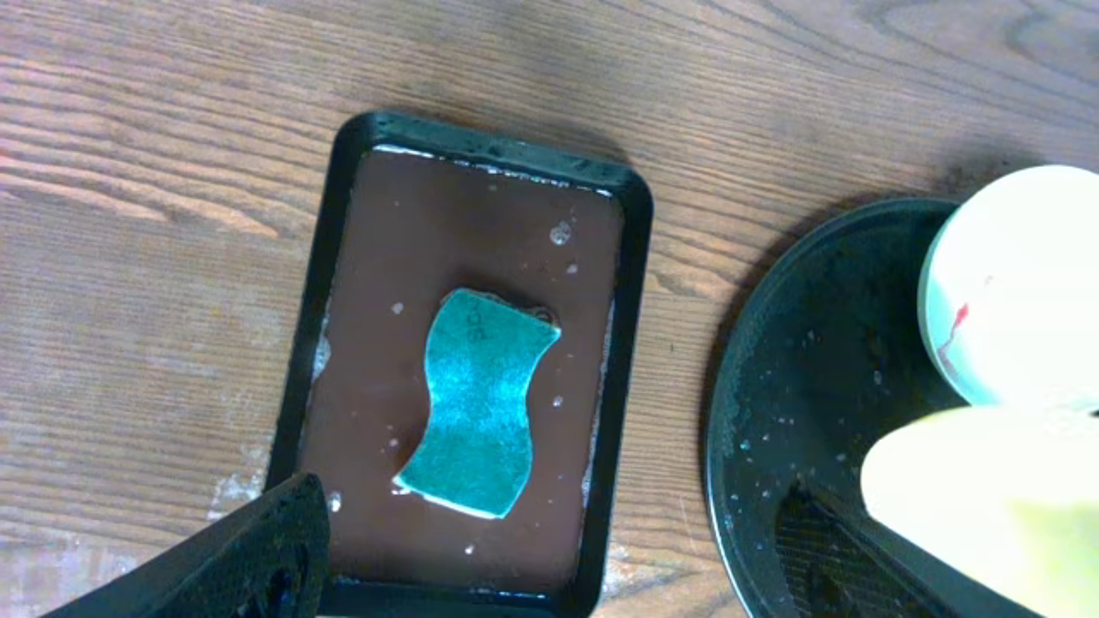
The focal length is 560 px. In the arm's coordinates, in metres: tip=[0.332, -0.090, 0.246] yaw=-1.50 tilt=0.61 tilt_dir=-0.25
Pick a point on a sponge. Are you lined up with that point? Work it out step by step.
Sponge: at (478, 400)
Where the gripper would land if lowered vertically: (460, 415)
Gap right in the image ≈ 0.011 m
Gap up in the image ≈ 0.008 m
Image right, in the arm's axes = (cos(yaw), sin(yaw)) = (cos(-1.50), sin(-1.50)) = (0.071, -0.997)
Image up, in the arm's axes = (-sin(yaw), cos(yaw)) = (0.997, 0.071)
Move = gap right × image right + gap up × image up = 0.011 × (0.071, -0.997) + 0.008 × (0.997, 0.071) = (0.009, -0.010) m
Goal = tip + move = (0.332, -0.090) + (0.009, -0.010) = (0.341, -0.100) m
Length of the move = √(0.009² + (-0.010)²) = 0.013 m
Lined up (within 0.02 m)? 0.013 < 0.02, so yes
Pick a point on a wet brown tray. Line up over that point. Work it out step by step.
Wet brown tray: at (371, 258)
Where the gripper would land if lowered vertically: (460, 415)
Gap right in the image ≈ -0.055 m
Gap up in the image ≈ 0.092 m
Image right, in the arm's axes = (cos(yaw), sin(yaw)) = (cos(-1.50), sin(-1.50)) = (0.071, -0.997)
Image up, in the arm's axes = (-sin(yaw), cos(yaw)) = (0.997, 0.071)
Move = gap right × image right + gap up × image up = -0.055 × (0.071, -0.997) + 0.092 × (0.997, 0.071) = (0.088, 0.061) m
Goal = tip + move = (0.332, -0.090) + (0.088, 0.061) = (0.420, -0.029) m
Length of the move = √(0.088² + 0.061²) = 0.107 m
Lined up already (within 0.02 m)? 0.107 ≥ 0.02, so no
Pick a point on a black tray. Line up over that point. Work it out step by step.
Black tray: at (775, 395)
Where the gripper would land if lowered vertically: (460, 415)
Gap right in the image ≈ 0.214 m
Gap up in the image ≈ 0.011 m
Image right, in the arm's axes = (cos(yaw), sin(yaw)) = (cos(-1.50), sin(-1.50)) = (0.071, -0.997)
Image up, in the arm's axes = (-sin(yaw), cos(yaw)) = (0.997, 0.071)
Move = gap right × image right + gap up × image up = 0.214 × (0.071, -0.997) + 0.011 × (0.997, 0.071) = (0.026, -0.213) m
Goal = tip + move = (0.332, -0.090) + (0.026, -0.213) = (0.358, -0.303) m
Length of the move = √(0.026² + (-0.213)²) = 0.215 m
Lined up already (within 0.02 m)? 0.215 ≥ 0.02, so no
